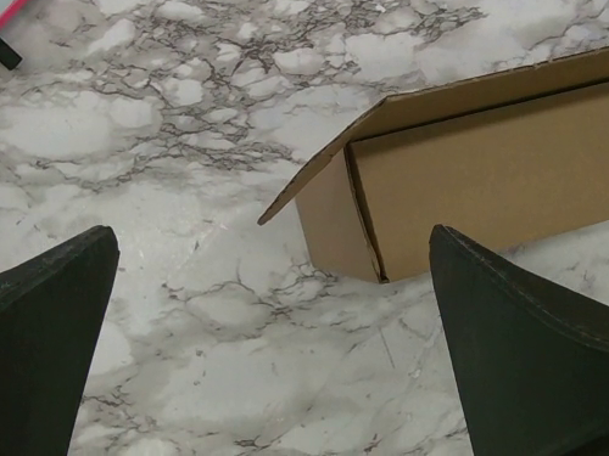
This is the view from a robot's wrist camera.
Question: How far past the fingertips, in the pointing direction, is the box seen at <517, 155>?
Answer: Still 2.7 in.

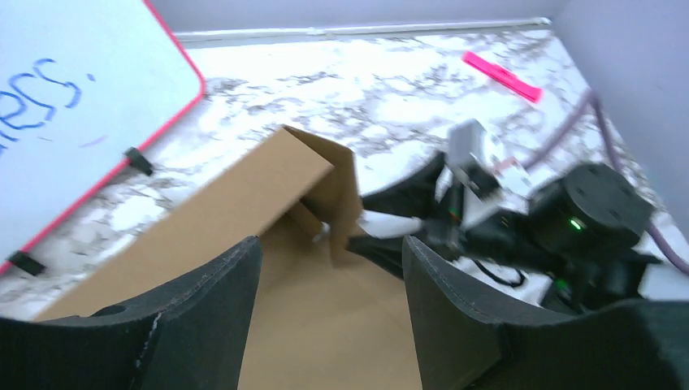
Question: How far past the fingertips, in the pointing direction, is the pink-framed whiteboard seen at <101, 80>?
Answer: Still 10.4 in.

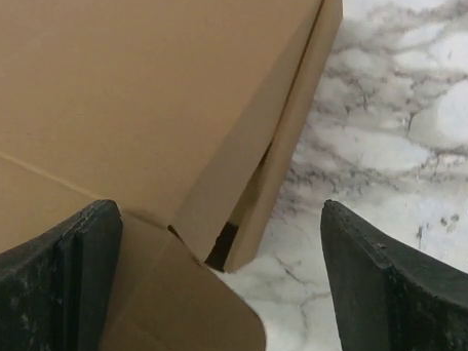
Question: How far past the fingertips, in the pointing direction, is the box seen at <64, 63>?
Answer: Still 3.3 in.

